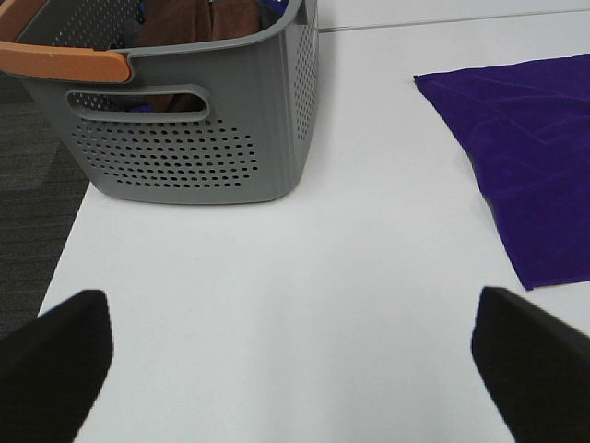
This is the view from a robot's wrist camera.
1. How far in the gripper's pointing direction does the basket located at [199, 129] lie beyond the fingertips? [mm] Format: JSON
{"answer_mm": 295}
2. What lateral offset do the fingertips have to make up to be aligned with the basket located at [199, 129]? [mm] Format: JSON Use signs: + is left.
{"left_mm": 78}
